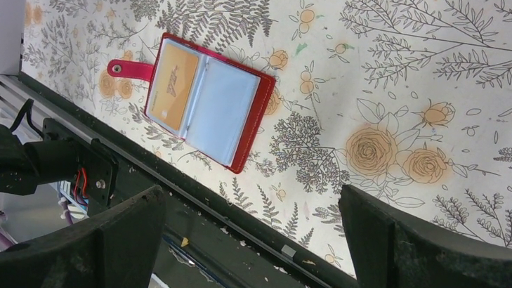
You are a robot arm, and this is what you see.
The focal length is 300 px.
The true length of the orange-yellow credit card, not its pixel size, is 8cm.
Measured from the camera, the orange-yellow credit card is 33cm away.
